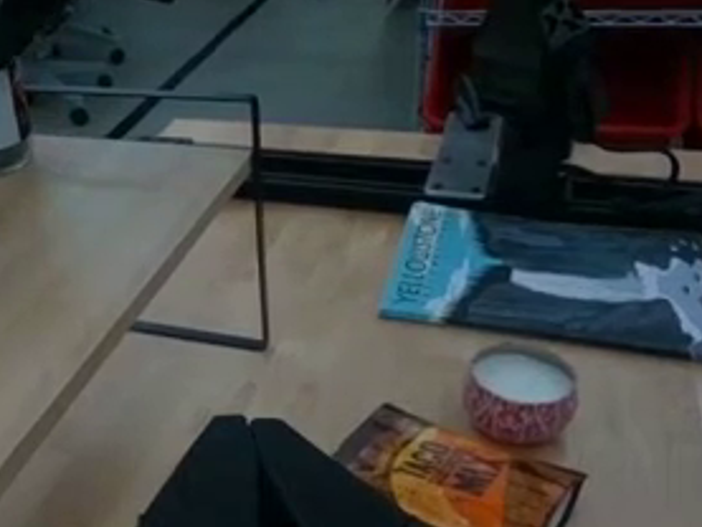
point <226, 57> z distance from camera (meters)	3.593
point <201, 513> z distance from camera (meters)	0.074
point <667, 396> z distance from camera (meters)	0.540
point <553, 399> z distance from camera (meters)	0.484
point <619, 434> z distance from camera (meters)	0.511
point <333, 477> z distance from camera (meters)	0.085
